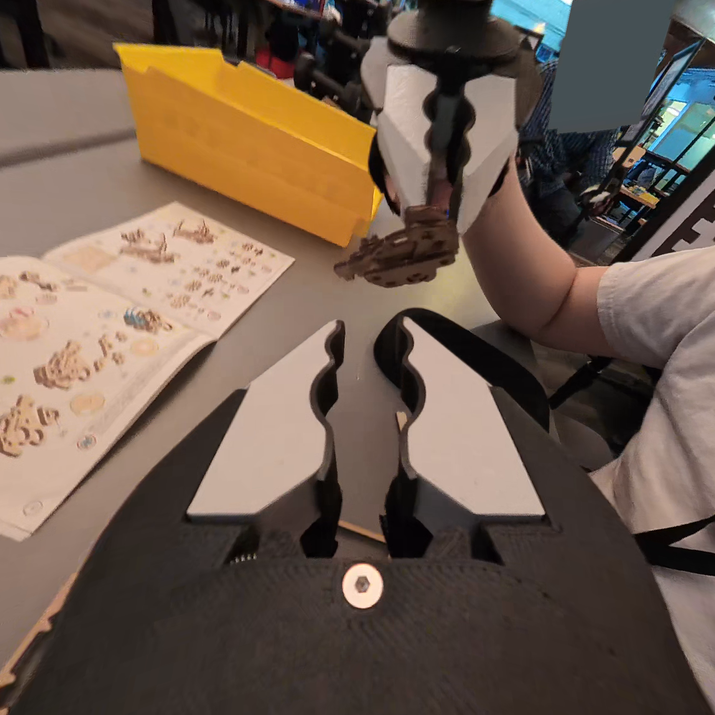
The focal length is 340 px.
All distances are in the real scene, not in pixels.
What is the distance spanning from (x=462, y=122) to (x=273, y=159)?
0.277 metres

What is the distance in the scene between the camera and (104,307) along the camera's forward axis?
0.238m

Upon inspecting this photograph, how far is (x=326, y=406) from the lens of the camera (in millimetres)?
108

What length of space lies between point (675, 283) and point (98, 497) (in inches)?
18.60

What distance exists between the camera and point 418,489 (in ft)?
0.229

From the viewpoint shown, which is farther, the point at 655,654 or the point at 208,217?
the point at 208,217

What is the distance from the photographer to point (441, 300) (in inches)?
17.32

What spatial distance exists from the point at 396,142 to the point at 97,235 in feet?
0.934

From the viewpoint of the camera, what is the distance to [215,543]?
61 millimetres

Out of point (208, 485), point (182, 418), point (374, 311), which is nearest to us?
point (208, 485)

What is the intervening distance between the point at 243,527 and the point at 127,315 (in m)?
0.232

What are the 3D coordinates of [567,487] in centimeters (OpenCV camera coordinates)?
(4.3, 2.6, 6.7)

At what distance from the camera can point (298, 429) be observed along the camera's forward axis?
8.3 cm

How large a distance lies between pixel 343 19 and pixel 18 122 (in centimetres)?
85.3

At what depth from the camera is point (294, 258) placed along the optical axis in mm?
387

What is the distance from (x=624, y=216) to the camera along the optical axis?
3899mm

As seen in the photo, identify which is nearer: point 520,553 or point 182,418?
point 520,553

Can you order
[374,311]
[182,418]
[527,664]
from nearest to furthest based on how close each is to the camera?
[527,664], [182,418], [374,311]

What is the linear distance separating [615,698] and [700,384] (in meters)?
0.353

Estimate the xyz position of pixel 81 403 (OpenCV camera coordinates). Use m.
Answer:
(-0.154, 0.025, 0.196)

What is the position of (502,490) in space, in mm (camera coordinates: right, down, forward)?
(29, 27, 67)

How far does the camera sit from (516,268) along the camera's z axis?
1.153 feet
